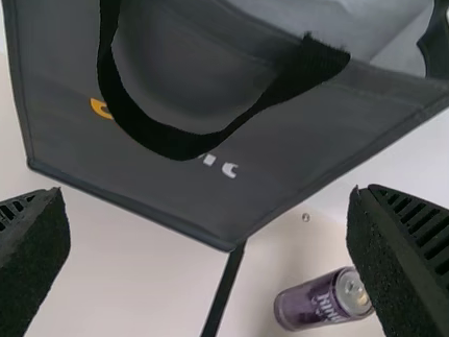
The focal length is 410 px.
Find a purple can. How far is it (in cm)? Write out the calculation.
Location: (334, 297)
Edges: (311, 279), (328, 323)
Span in pixels = √((328 − 311)² + (323 − 279)²) = 47 px
True span ≈ 5.1 cm
Distance from the camera = focal length × true span / span in pixels = 410 × 5.1 / 47 = 44.5 cm
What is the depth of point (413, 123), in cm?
26.1
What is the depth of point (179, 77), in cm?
26.2
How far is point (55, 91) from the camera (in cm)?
36.3
